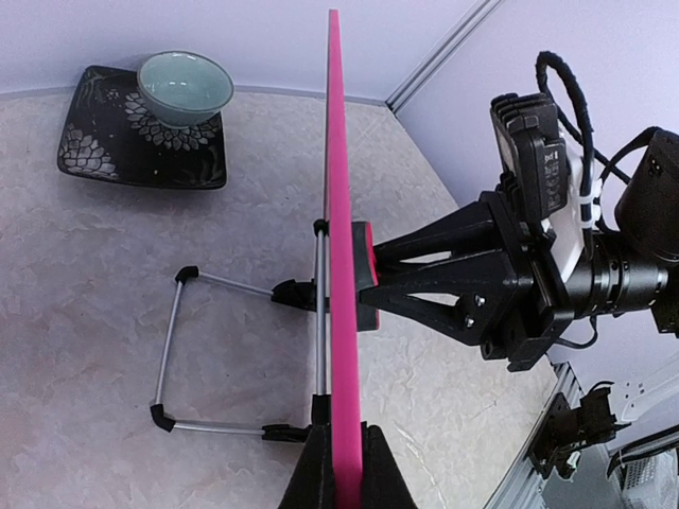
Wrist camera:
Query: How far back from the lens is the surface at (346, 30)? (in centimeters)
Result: Its depth is about 57.7 centimeters.
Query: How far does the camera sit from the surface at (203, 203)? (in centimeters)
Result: The surface at (203, 203) sits about 40.0 centimeters away.
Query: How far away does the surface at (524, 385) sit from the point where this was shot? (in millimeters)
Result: 573 millimeters.
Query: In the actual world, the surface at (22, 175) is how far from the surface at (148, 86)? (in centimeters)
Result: It's about 17.7 centimeters.
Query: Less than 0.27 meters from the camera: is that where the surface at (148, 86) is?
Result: no
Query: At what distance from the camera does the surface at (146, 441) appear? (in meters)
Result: Looks like 0.248 meters.
